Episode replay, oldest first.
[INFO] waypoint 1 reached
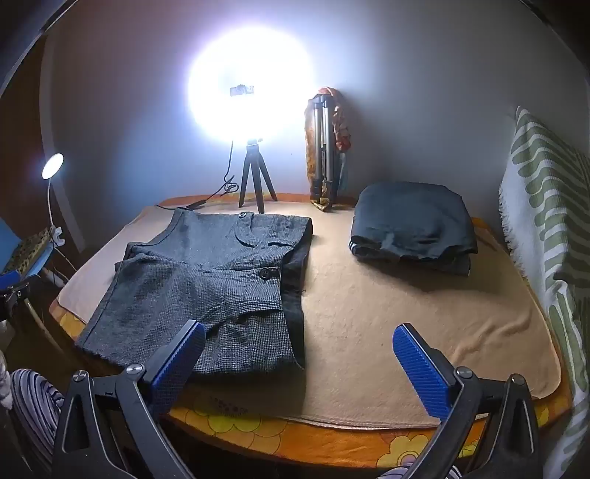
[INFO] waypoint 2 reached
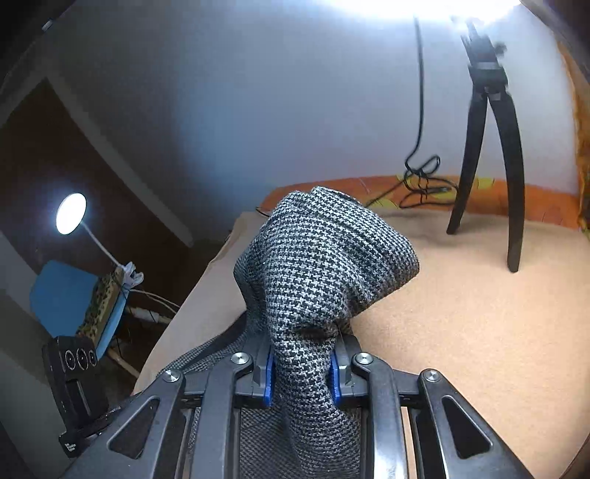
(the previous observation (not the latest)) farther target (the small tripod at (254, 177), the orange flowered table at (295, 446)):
The small tripod.
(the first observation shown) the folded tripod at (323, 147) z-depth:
0.525 m.
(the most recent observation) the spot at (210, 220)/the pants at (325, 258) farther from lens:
The spot at (210, 220).
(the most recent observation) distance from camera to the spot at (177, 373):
0.068 m.
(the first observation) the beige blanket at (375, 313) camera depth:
0.310 m.
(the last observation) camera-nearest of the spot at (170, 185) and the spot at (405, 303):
The spot at (405, 303).
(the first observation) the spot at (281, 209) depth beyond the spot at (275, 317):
0.333 m.
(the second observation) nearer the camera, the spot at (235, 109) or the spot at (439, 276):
The spot at (439, 276).
